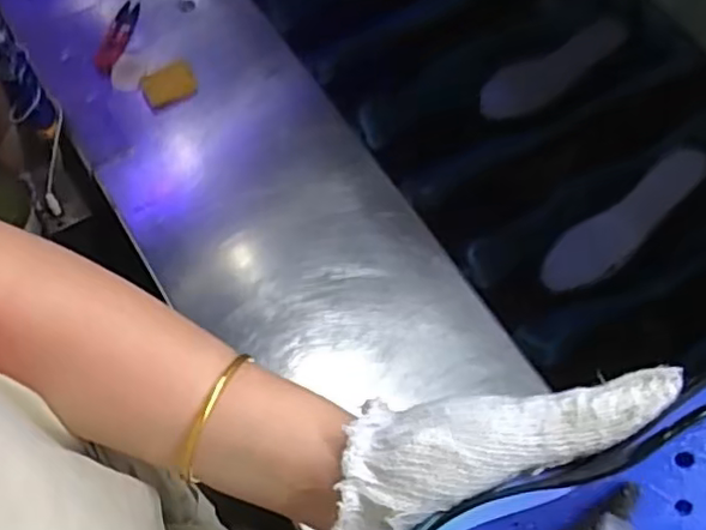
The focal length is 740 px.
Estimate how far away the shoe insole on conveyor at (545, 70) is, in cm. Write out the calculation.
Endpoints: (479, 110), (628, 35)
Physical size ≈ 17.0 cm
Size in the image = √((628 - 479)² + (110 - 35)²) = 167 px
Depth = focal length · physical size / size in the image = 740 · 17.0 / 167 = 75.3 cm
